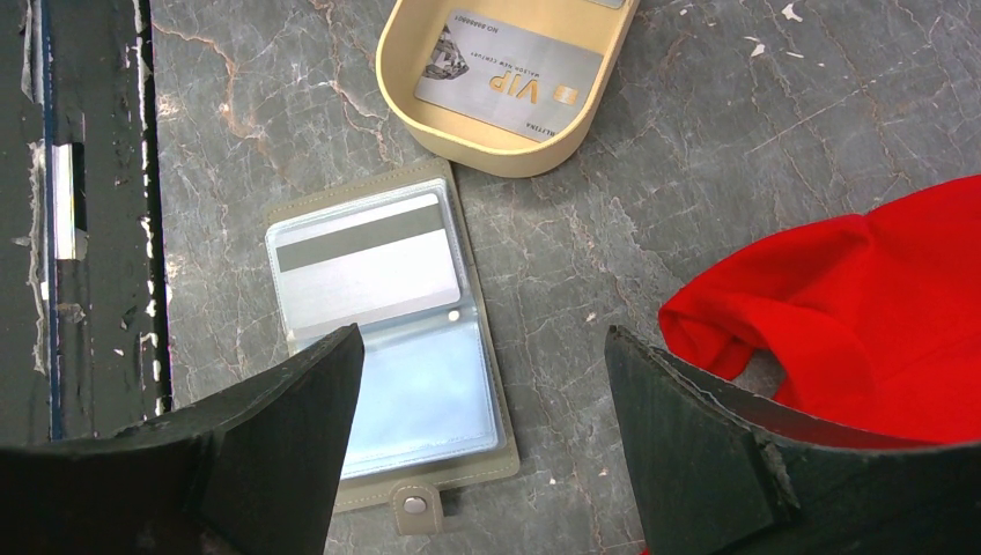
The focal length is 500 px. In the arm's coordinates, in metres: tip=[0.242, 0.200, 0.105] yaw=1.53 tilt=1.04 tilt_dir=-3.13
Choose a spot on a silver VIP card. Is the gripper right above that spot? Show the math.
Silver VIP card: at (506, 75)
Going straight down, the gripper lands at: (504, 342)
Offset right in the image ≈ 0.002 m
Offset up in the image ≈ 0.136 m
Image right, in the arm's axes = (cos(yaw), sin(yaw)) = (cos(1.53), sin(1.53)) = (0.041, 0.999)
Image up, in the arm's axes = (-sin(yaw), cos(yaw)) = (-0.999, 0.041)
Move = offset right × image right + offset up × image up = 0.002 × (0.041, 0.999) + 0.136 × (-0.999, 0.041) = (-0.136, 0.008) m
Goal = tip + move = (0.242, 0.200) + (-0.136, 0.008) = (0.106, 0.208) m
Length of the move = √((-0.136)² + 0.008²) = 0.136 m
Lined up (within 0.02 m)? 0.136 ≥ 0.02, so no
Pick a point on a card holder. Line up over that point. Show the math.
Card holder: at (366, 242)
Going straight down, the gripper lands at: (504, 342)
Offset right in the image ≈ -0.066 m
Offset up in the image ≈ 0.048 m
Image right, in the arm's axes = (cos(yaw), sin(yaw)) = (cos(1.53), sin(1.53)) = (0.041, 0.999)
Image up, in the arm's axes = (-sin(yaw), cos(yaw)) = (-0.999, 0.041)
Move = offset right × image right + offset up × image up = -0.066 × (0.041, 0.999) + 0.048 × (-0.999, 0.041) = (-0.051, -0.064) m
Goal = tip + move = (0.242, 0.200) + (-0.051, -0.064) = (0.191, 0.136) m
Length of the move = √((-0.051)² + (-0.064)²) = 0.082 m
Lined up to begin with (within 0.02 m)? 0.082 ≥ 0.02, so no
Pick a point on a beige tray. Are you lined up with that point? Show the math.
Beige tray: at (485, 156)
Going straight down, the gripper lands at: (504, 342)
Offset right in the image ≈ -0.005 m
Offset up in the image ≈ 0.082 m
Image right, in the arm's axes = (cos(yaw), sin(yaw)) = (cos(1.53), sin(1.53)) = (0.041, 0.999)
Image up, in the arm's axes = (-sin(yaw), cos(yaw)) = (-0.999, 0.041)
Move = offset right × image right + offset up × image up = -0.005 × (0.041, 0.999) + 0.082 × (-0.999, 0.041) = (-0.082, -0.002) m
Goal = tip + move = (0.242, 0.200) + (-0.082, -0.002) = (0.160, 0.198) m
Length of the move = √((-0.082)² + (-0.002)²) = 0.082 m
Lined up (within 0.02 m)? 0.082 ≥ 0.02, so no
